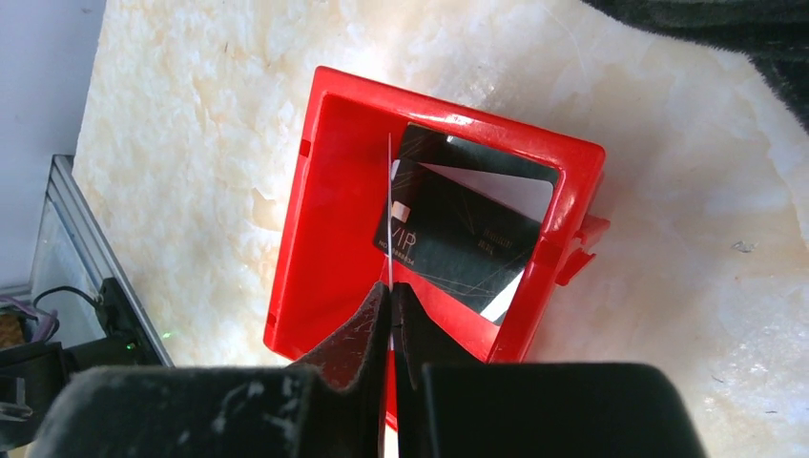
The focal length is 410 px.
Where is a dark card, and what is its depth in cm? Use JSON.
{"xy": [465, 240], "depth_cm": 20.2}
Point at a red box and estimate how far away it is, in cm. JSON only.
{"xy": [332, 262], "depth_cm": 22.0}
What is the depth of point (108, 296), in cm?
49.7
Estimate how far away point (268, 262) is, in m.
0.329
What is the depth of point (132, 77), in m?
0.419
